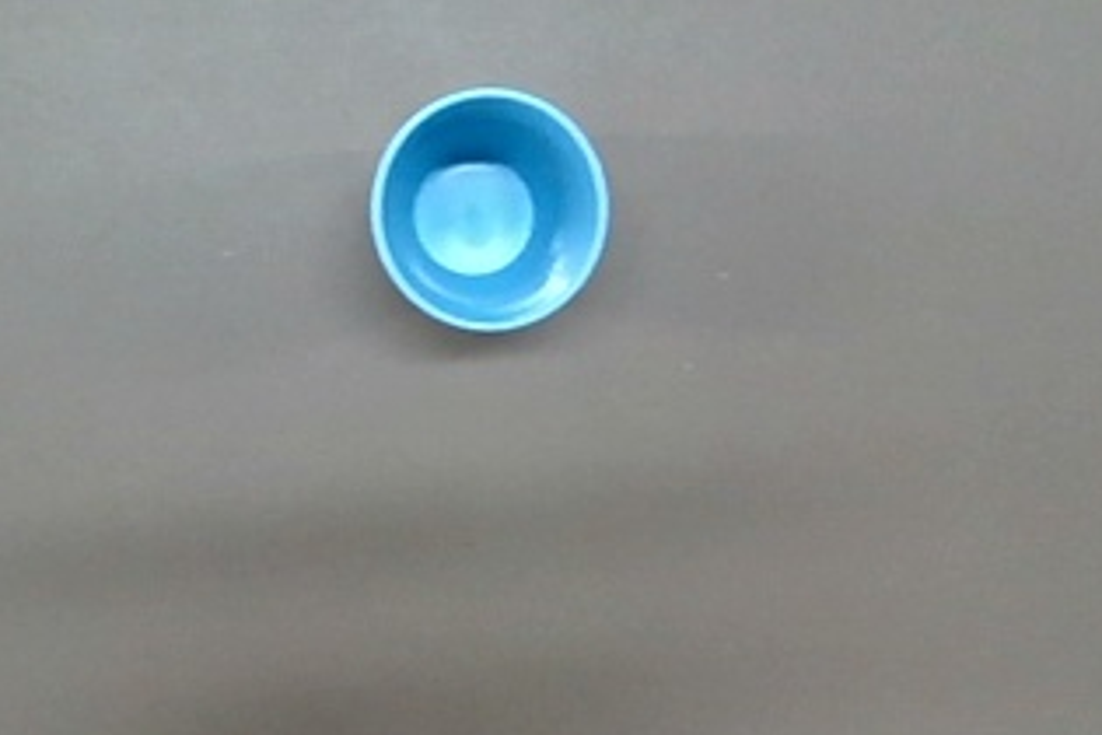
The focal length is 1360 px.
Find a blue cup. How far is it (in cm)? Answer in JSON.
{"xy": [488, 208], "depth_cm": 54.6}
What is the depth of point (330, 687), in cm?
58.6
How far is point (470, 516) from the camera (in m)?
0.576
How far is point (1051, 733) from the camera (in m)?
0.617
